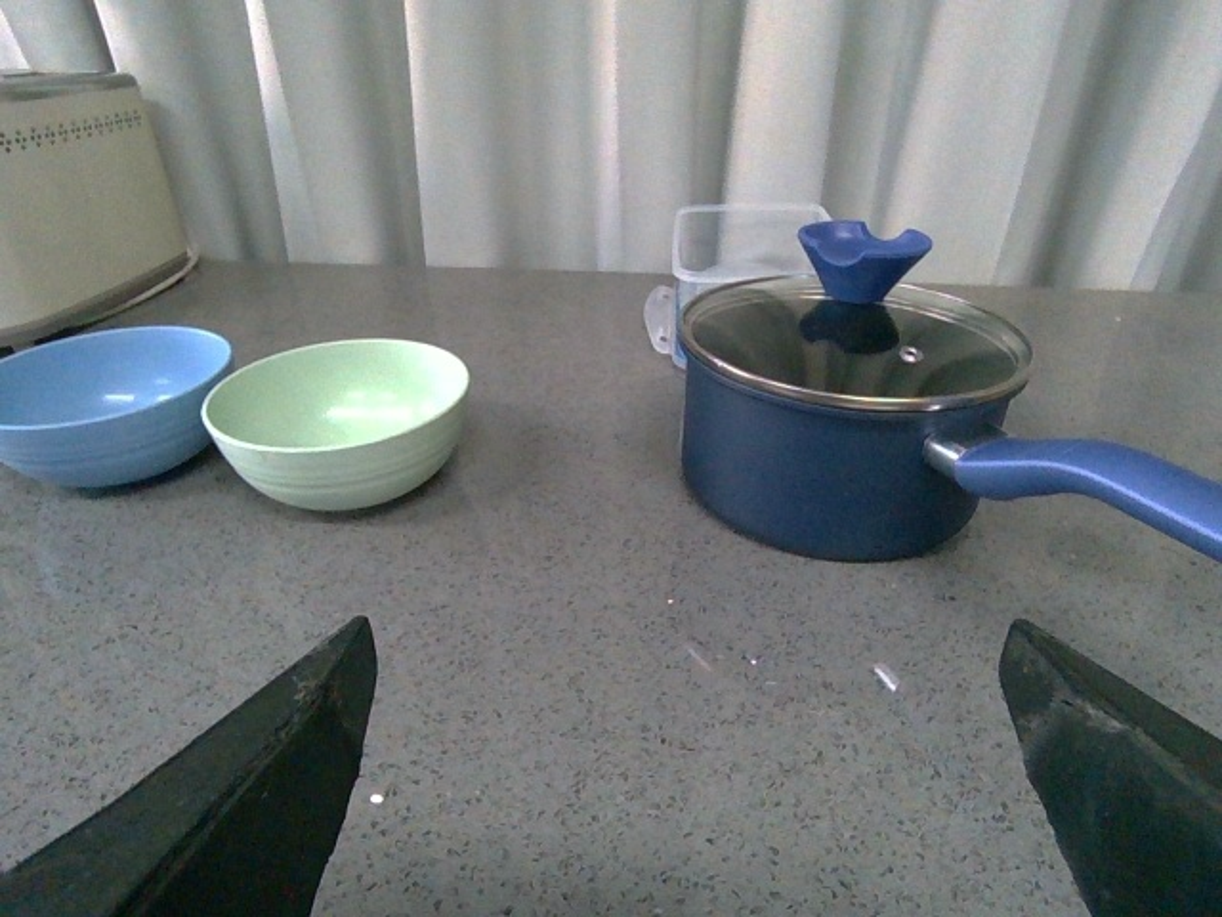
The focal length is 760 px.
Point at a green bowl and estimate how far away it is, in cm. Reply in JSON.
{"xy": [338, 421], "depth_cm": 45.7}
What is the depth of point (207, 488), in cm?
41.8
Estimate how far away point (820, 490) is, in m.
0.342
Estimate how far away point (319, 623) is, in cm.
32.6
